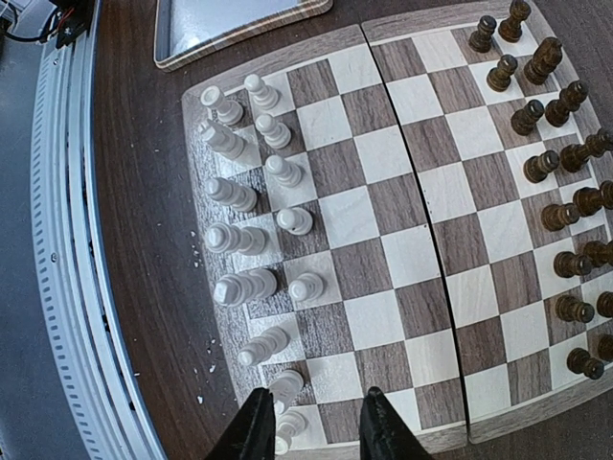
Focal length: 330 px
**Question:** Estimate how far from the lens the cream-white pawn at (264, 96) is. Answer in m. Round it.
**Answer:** 0.19

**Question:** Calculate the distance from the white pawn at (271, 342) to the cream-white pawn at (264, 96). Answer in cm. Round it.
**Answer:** 15

